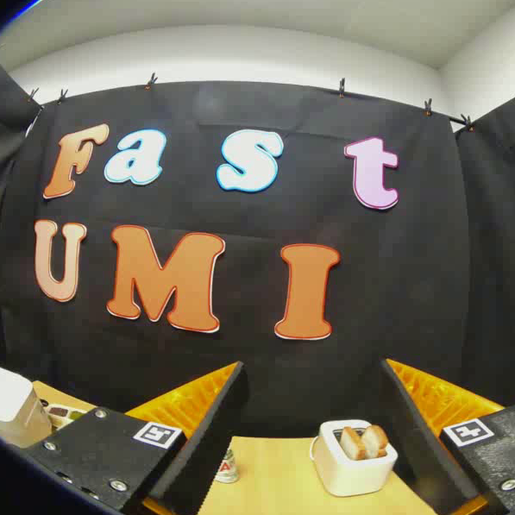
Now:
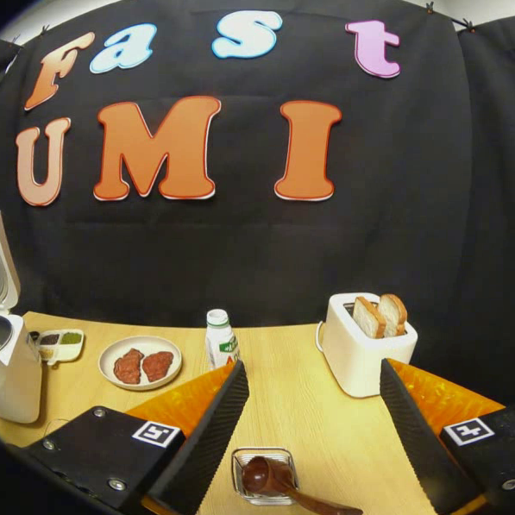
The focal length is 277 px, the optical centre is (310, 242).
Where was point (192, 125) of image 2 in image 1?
[198, 264]
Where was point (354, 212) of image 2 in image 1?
[352, 347]
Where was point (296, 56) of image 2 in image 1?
[296, 188]
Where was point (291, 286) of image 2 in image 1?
[289, 411]
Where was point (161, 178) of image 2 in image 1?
[170, 309]
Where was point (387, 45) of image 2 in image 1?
[385, 168]
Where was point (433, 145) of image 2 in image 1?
[431, 273]
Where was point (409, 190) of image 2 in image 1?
[406, 321]
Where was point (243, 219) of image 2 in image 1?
[245, 353]
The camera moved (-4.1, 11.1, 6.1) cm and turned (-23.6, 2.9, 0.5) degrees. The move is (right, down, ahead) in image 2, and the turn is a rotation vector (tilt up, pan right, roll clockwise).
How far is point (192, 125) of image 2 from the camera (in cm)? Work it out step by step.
Same point in image 1: (198, 264)
Lens distortion: too large to triangulate
Estimated depth ~ 61.5 cm
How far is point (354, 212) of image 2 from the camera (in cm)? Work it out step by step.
Same point in image 1: (352, 347)
Lens distortion: too large to triangulate
Estimated depth ~ 76.6 cm
